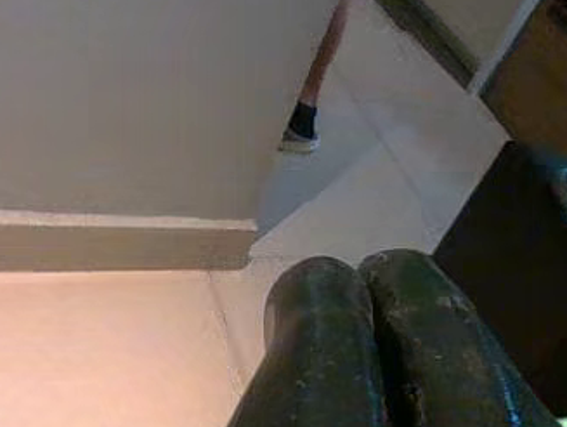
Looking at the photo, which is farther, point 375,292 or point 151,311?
point 151,311

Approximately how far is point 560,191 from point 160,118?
1.830 ft

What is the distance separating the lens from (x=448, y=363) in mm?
68

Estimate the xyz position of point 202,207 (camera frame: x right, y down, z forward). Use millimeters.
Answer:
(-118, -8, 1040)

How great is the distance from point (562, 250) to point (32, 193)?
70.5 cm

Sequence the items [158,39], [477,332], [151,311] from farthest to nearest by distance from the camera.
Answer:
1. [151,311]
2. [158,39]
3. [477,332]

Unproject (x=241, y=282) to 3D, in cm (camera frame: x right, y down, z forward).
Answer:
(-6.4, 10.7, 110.7)

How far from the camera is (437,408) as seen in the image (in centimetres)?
6.3

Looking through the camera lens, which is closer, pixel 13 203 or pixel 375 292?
pixel 375 292

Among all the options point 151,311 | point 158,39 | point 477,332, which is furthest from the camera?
point 151,311

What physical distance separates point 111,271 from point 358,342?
100.3 centimetres

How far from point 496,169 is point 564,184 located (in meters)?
0.149

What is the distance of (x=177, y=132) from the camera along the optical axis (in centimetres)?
93.3

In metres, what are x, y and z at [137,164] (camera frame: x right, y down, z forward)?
(-0.192, -0.065, 0.950)

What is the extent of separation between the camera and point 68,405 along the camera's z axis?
34.34 inches

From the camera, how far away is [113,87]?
863mm

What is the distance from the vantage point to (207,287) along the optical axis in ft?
3.536

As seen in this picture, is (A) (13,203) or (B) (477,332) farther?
(A) (13,203)

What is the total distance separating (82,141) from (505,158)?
0.640 m

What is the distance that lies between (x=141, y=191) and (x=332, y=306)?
93.1 centimetres

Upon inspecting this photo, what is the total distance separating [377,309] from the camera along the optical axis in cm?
8.3

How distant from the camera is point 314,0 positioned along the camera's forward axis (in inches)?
34.01

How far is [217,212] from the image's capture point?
105.9 cm
